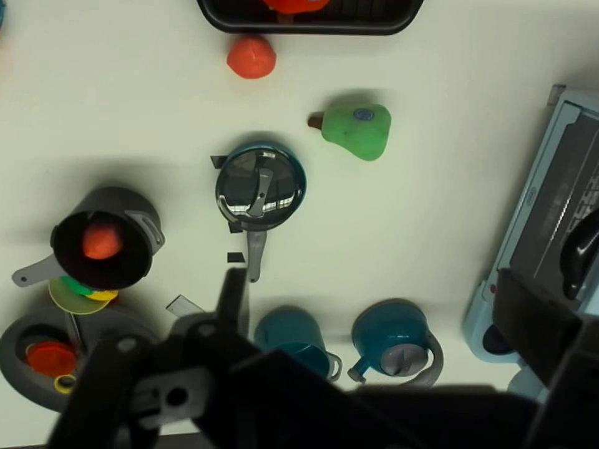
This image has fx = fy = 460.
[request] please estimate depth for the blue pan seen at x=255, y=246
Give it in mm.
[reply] About 631 millimeters.
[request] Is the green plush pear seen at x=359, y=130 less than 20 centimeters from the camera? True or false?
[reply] False.
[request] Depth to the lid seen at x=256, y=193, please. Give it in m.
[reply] About 0.587 meters.
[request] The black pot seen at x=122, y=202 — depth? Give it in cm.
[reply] About 54.0 centimeters.
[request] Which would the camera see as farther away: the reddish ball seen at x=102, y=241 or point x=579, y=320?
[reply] The reddish ball seen at x=102, y=241.
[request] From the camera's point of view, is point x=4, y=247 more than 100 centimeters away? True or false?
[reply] False.
